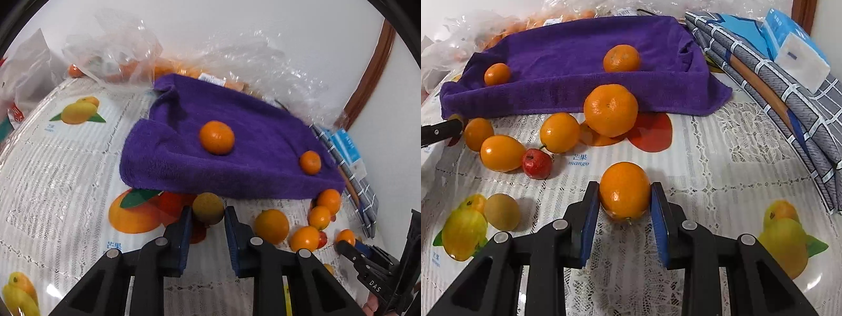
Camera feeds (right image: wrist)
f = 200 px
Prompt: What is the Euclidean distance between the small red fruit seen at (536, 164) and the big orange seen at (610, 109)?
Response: 6.8 centimetres

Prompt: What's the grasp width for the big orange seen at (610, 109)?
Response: 4.2 centimetres

